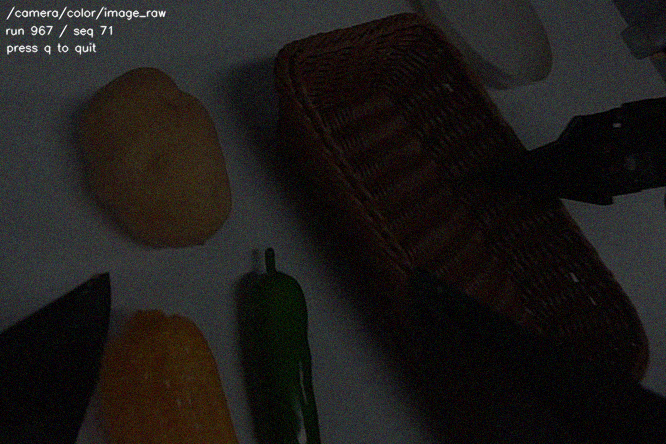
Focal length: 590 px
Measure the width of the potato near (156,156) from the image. Best guess: 2.6 inches.
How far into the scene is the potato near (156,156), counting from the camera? About 10.6 inches.
